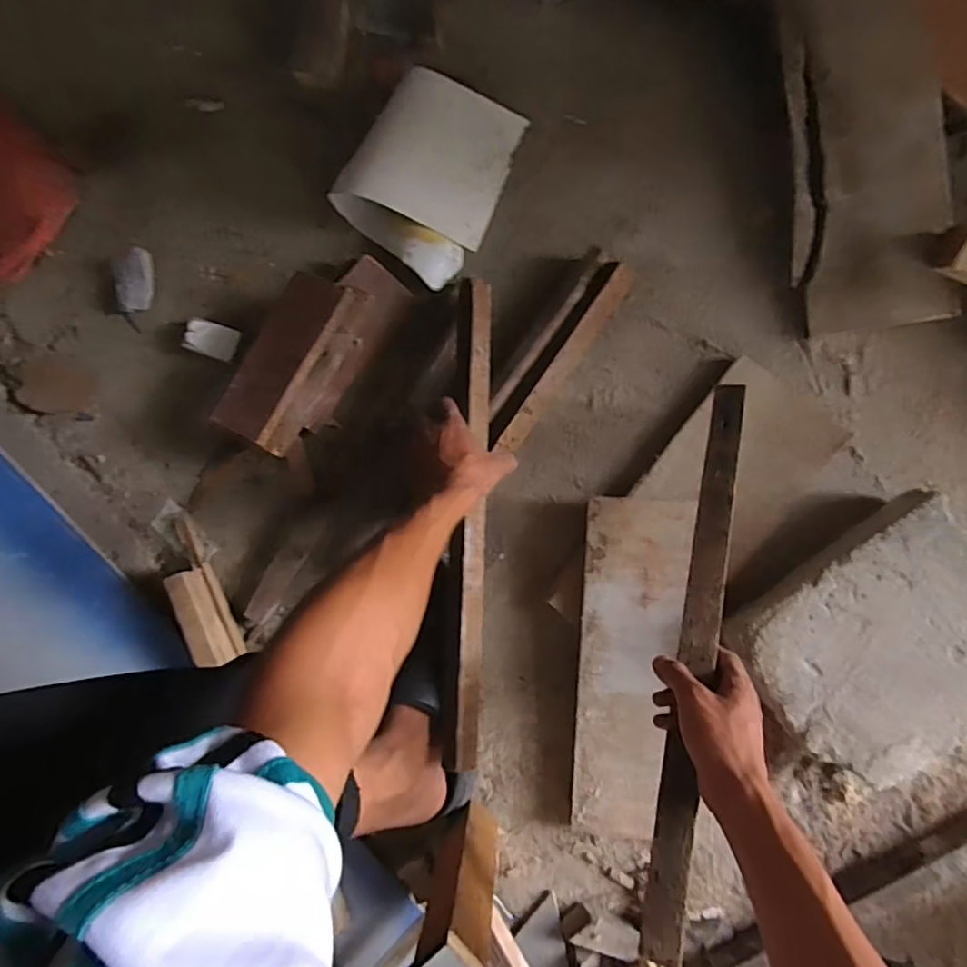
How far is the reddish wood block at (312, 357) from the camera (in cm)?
65.5
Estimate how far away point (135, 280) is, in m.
0.713
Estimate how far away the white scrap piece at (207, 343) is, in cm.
70.7
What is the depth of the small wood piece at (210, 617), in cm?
65.6
